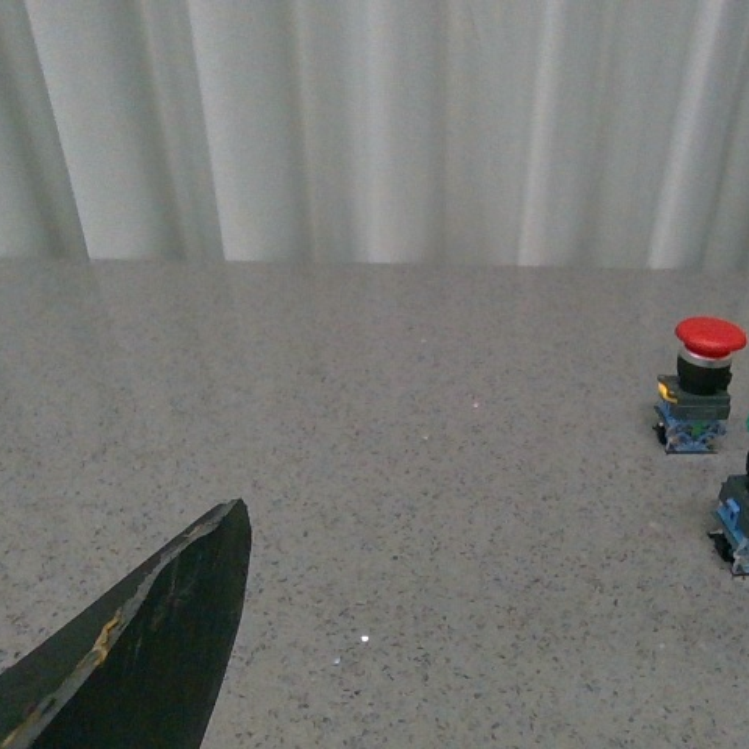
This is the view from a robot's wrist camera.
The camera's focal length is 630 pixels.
How far left/right must the TCP travel to sit in line with the red button located at (704, 383)? Answer in inches. Digits only. Positive means right. 5.6
How far ahead along the tool axis is the red button located at (704, 383) from the TCP? Answer in inches. Digits only. 9.0
